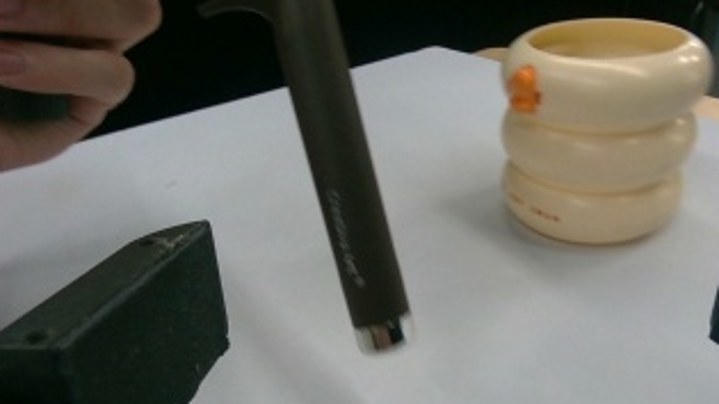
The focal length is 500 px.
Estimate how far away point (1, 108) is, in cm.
17.9
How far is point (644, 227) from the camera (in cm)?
26.6
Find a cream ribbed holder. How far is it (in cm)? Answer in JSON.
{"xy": [606, 78], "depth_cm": 21.8}
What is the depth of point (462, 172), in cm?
35.7
